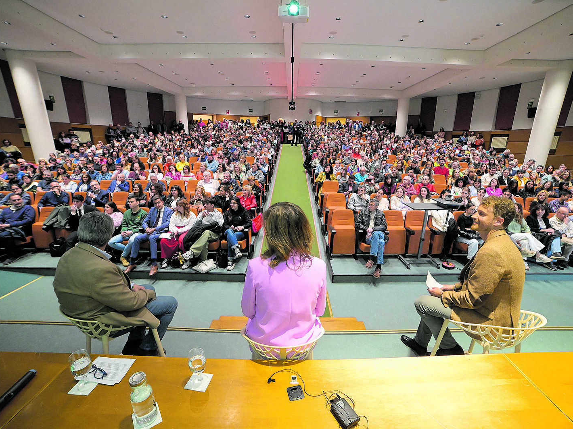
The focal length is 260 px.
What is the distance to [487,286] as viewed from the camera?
1467 mm

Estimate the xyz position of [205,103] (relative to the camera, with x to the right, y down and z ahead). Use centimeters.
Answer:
(-661, -911, 2111)

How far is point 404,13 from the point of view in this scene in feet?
20.0

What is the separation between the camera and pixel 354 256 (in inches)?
153

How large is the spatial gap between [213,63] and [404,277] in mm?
10971

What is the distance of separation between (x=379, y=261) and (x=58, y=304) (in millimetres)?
3947

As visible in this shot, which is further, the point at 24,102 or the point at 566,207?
the point at 24,102

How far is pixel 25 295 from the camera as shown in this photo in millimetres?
3079

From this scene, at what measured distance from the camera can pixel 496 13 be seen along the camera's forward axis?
5835 millimetres

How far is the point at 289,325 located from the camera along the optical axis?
1.21 meters

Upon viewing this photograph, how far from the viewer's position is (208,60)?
9.72m

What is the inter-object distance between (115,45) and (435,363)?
448 inches

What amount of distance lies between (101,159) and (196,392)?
927 cm

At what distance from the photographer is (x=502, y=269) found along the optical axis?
4.72 ft

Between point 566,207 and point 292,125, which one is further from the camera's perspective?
point 292,125

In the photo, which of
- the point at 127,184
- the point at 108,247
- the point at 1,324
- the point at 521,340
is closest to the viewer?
the point at 521,340

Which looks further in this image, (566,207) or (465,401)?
(566,207)

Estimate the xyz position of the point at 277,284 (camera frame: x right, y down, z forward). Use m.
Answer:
(-0.04, 0.32, 1.15)

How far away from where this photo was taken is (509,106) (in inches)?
489

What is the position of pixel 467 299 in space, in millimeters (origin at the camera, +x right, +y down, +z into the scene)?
(1111, 520, 1540)

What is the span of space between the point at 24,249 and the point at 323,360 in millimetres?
5349

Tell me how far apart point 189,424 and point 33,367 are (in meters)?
0.81

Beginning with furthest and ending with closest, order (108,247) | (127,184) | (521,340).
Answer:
(127,184)
(108,247)
(521,340)
